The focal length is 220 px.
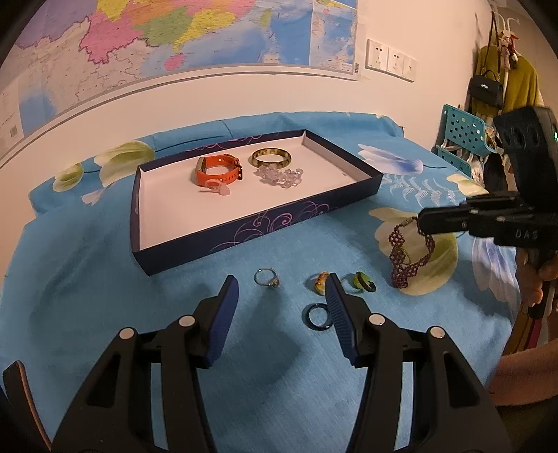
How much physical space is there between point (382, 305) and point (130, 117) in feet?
1.50

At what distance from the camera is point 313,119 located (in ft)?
1.45

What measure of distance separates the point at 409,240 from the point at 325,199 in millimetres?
108

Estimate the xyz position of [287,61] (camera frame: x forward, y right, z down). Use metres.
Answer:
(0.349, 0.014, -0.335)

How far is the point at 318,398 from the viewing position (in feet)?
0.34

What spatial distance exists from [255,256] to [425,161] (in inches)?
17.31

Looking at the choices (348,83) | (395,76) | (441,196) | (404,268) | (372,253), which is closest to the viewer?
(404,268)

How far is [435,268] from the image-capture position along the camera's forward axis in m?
0.18

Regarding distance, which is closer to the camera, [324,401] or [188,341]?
[188,341]

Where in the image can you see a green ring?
(362, 281)

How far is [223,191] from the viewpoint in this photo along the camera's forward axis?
0.829 feet

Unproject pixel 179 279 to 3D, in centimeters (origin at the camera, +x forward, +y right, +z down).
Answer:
(16.5, -8.6, 4.7)

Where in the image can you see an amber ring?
(321, 280)

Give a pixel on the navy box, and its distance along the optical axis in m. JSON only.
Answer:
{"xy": [243, 233], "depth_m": 0.193}

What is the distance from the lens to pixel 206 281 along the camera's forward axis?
0.17 meters

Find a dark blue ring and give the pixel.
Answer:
(317,316)

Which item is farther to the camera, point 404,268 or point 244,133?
point 244,133

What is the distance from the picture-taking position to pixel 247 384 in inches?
4.28

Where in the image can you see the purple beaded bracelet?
(402, 254)

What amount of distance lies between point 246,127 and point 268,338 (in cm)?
37.2

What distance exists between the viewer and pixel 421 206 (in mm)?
262

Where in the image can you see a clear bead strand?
(280, 175)

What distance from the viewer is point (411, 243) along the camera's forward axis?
20.8 cm
